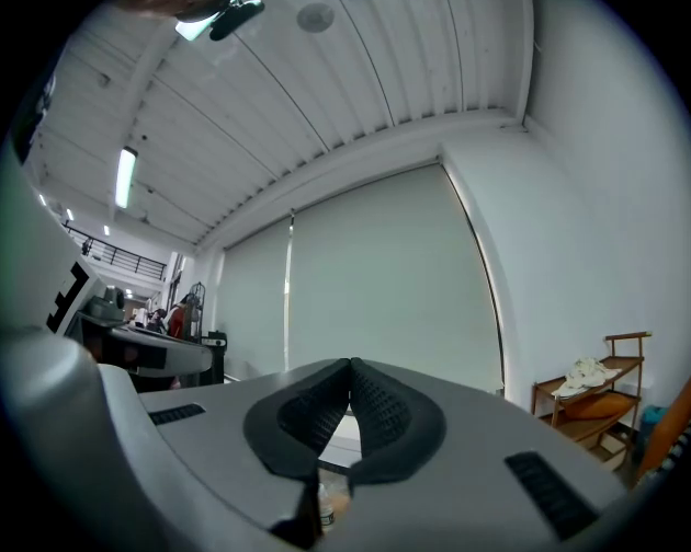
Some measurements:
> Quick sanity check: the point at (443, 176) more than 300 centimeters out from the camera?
No
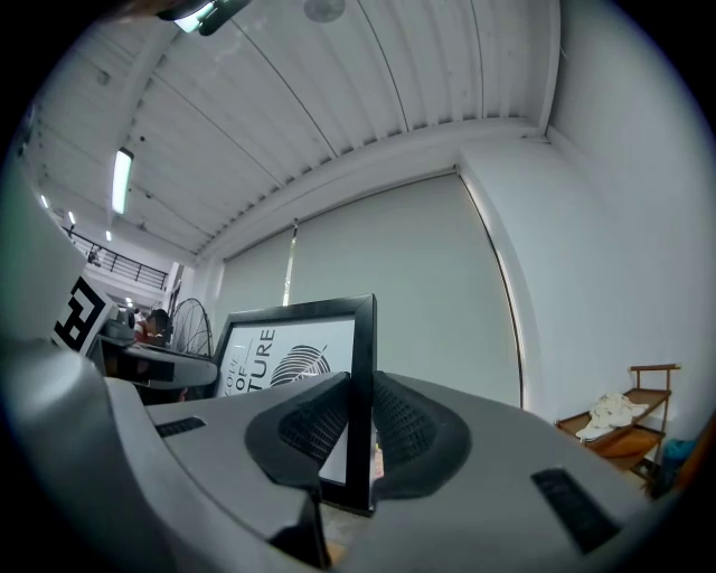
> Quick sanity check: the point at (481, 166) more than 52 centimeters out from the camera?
Yes
